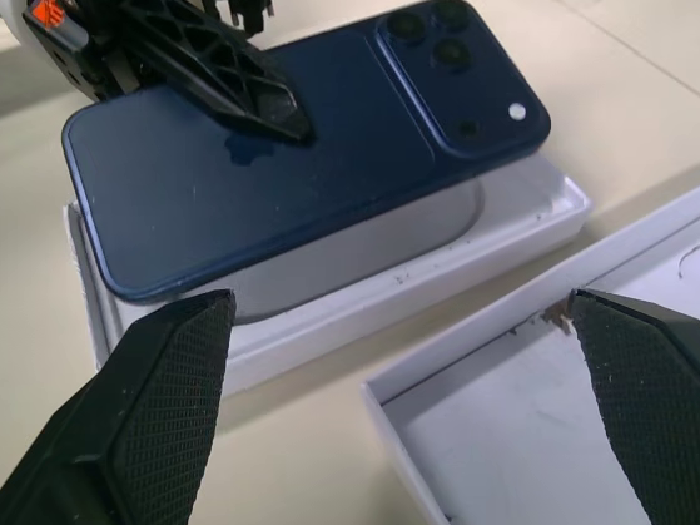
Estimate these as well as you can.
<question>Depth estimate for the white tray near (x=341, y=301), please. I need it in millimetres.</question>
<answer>190 mm</answer>
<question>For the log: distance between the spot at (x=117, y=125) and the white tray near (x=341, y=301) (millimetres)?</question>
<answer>100 mm</answer>
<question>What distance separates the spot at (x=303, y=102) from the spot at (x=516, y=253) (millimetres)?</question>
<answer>102 mm</answer>
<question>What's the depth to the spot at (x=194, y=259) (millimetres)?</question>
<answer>156 mm</answer>
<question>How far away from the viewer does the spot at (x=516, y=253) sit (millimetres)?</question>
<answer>198 mm</answer>
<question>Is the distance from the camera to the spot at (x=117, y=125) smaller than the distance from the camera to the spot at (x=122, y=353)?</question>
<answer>no</answer>
